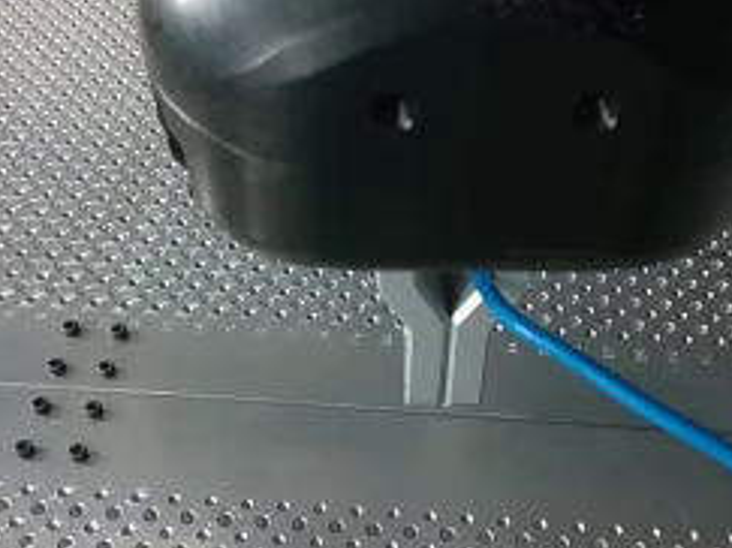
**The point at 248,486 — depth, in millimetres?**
499mm

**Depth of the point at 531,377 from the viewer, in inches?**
21.8in

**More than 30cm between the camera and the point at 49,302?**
yes

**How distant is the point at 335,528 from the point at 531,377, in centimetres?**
15.5cm

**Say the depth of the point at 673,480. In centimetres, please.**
50.6cm

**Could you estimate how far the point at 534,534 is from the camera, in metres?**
0.480m

